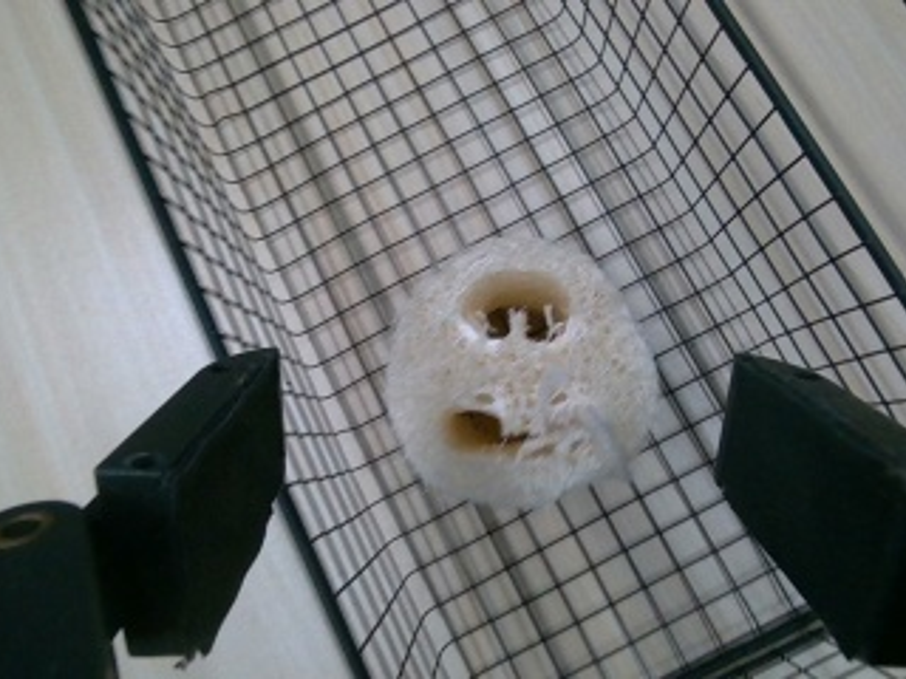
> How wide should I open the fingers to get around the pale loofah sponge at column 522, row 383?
5.8 cm
